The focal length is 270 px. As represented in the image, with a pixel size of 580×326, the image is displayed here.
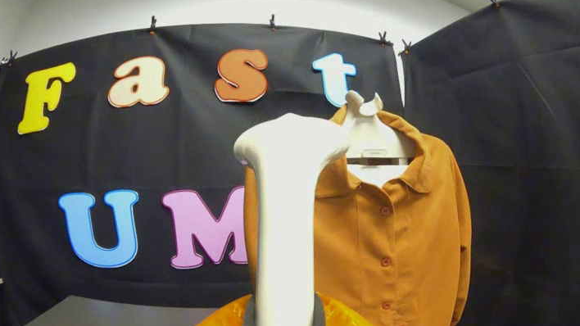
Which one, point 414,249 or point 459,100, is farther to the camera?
point 459,100

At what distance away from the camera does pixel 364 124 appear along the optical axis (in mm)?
465

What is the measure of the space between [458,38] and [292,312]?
123.0 centimetres

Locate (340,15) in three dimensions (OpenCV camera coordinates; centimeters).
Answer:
(26.4, -89.2, 119.4)

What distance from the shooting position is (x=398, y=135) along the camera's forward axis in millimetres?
471

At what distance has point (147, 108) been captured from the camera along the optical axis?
0.845m

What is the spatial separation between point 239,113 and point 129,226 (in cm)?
60.7

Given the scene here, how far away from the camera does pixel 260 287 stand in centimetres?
11.2

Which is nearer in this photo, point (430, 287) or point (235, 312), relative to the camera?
point (235, 312)

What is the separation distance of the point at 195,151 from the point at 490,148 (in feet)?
3.389

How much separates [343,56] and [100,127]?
1.070 meters

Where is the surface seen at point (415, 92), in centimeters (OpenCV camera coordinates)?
(61.7, -40.7, 118.3)

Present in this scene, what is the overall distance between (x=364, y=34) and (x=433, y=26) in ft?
2.320

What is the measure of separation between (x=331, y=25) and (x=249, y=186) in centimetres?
115.6

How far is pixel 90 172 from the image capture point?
2.456 feet

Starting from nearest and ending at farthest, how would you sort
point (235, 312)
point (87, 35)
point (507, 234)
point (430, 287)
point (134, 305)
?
point (235, 312) < point (430, 287) < point (134, 305) < point (507, 234) < point (87, 35)

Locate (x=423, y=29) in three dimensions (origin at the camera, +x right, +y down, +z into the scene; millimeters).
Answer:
(856, -1016, 1376)

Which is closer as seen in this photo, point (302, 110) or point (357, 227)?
point (357, 227)

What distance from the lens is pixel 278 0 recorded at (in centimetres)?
109.9

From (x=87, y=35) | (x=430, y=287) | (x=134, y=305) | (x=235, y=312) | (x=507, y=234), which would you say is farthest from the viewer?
(x=87, y=35)

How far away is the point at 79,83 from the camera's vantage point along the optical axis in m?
0.752

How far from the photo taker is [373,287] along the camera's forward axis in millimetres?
386

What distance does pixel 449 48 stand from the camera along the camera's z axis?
91.3 centimetres
